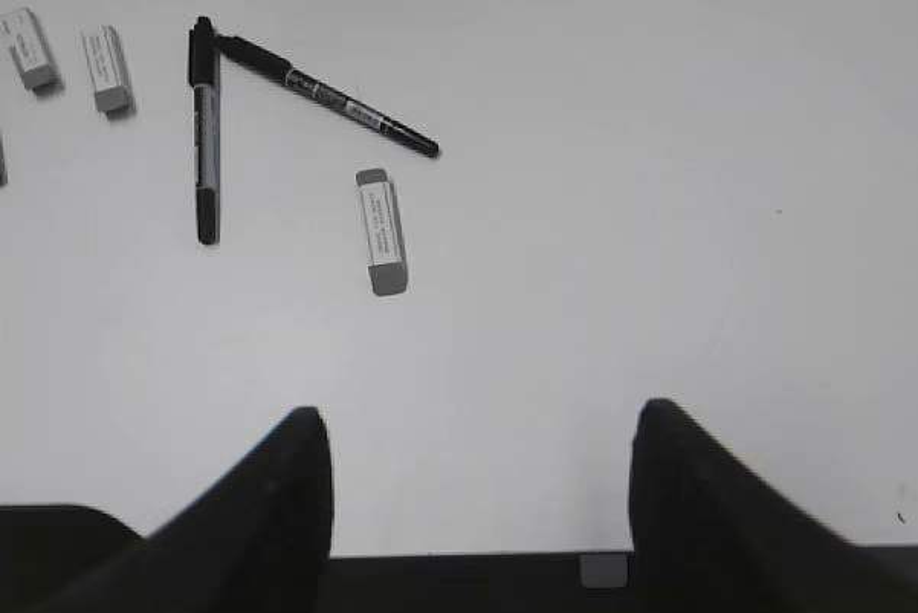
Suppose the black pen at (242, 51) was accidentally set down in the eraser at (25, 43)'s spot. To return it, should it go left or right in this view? right
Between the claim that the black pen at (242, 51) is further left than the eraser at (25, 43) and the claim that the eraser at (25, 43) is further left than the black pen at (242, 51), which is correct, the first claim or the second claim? the second claim
